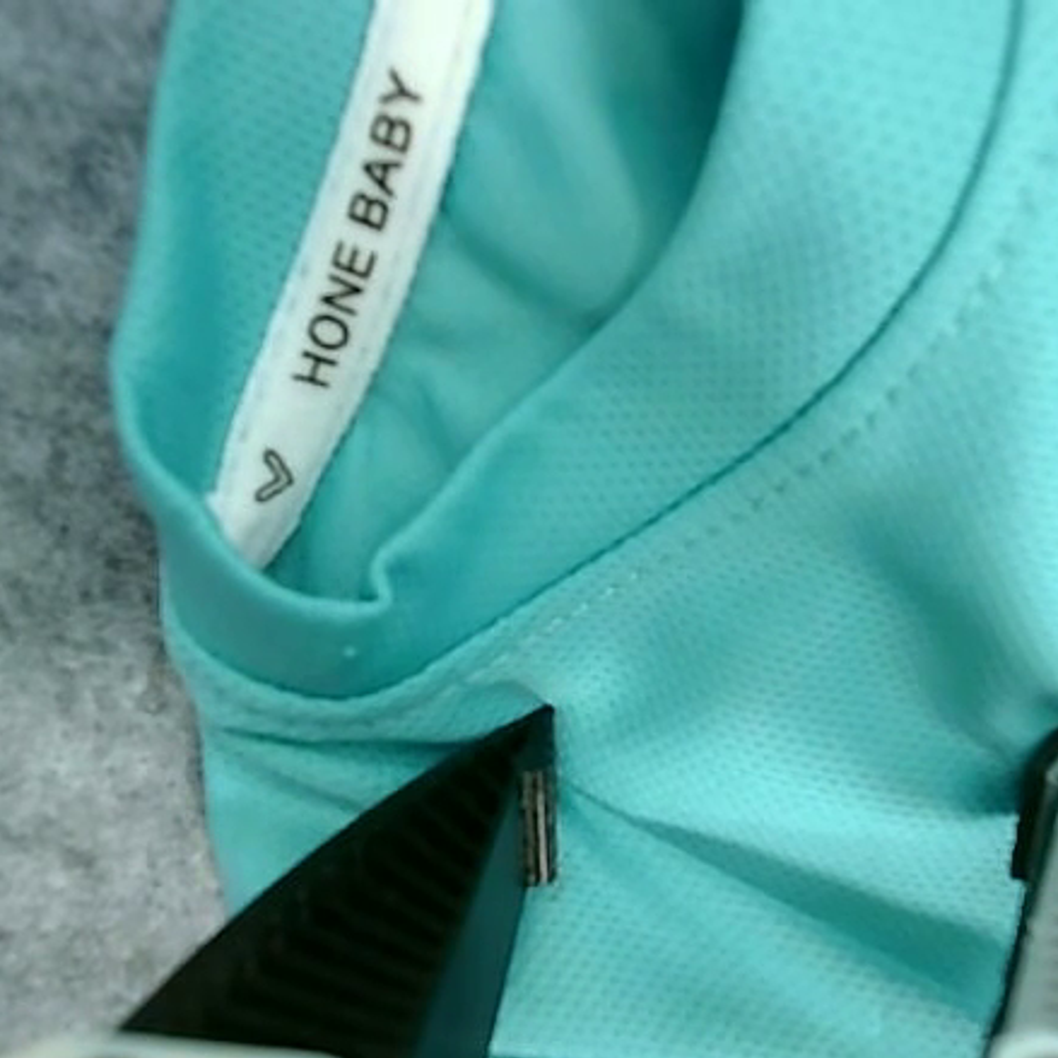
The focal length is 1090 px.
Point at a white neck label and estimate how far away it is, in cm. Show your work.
Location: (386, 169)
Opposite edges: (296, 256), (406, 294)
Span in pixels = sqrt((406 - 296)^2 + (294 - 256)^2) = 116 px
Physical span ≈ 1.0 cm
Depth = focal length * physical span / span in pixels = 1090 * 1.0 / 116 = 9.4 cm
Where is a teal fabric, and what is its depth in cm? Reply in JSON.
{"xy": [876, 398], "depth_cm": 10.1}
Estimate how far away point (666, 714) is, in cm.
11.8
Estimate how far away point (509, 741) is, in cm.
11.5
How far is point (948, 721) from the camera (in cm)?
11.8
